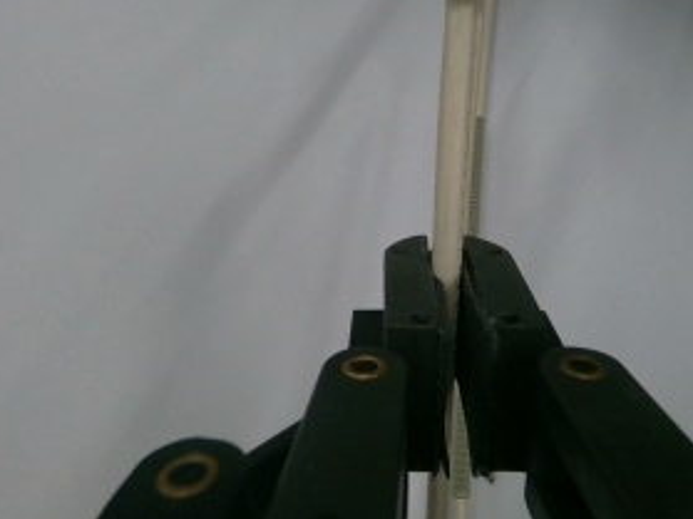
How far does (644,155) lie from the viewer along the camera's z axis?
0.724ft

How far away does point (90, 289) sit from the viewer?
0.217 meters

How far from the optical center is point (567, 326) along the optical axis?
19.3cm

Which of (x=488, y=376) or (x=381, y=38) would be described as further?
(x=381, y=38)

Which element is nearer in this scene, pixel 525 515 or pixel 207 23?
pixel 525 515

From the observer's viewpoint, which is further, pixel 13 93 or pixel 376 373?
pixel 13 93

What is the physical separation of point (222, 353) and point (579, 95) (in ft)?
0.624

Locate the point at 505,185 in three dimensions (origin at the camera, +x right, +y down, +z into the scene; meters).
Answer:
(0.067, -0.031, 0.221)

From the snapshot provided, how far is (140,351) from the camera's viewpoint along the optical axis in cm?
20.5

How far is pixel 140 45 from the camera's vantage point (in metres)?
0.271

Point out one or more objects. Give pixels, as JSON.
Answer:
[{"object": "thin cream bar", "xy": [458, 127]}]

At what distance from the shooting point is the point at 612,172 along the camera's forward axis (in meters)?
0.219

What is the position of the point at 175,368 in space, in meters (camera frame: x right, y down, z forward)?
(-0.061, 0.039, 0.201)

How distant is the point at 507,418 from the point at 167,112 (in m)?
0.222

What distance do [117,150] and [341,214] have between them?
105 millimetres

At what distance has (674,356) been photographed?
185 mm

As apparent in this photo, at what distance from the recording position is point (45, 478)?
0.618 feet

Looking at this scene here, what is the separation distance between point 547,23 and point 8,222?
26.0 cm
